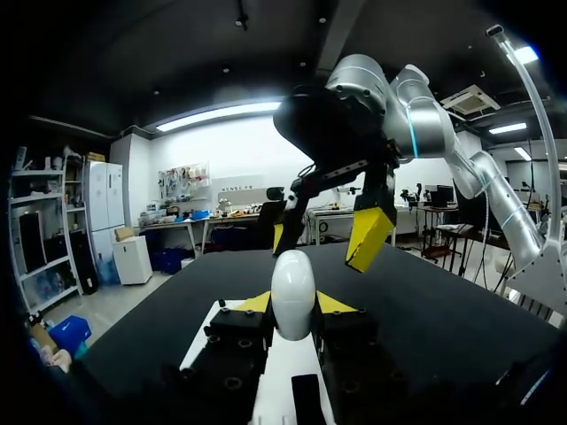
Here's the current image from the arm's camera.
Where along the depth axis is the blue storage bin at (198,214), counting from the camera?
2.56 meters.
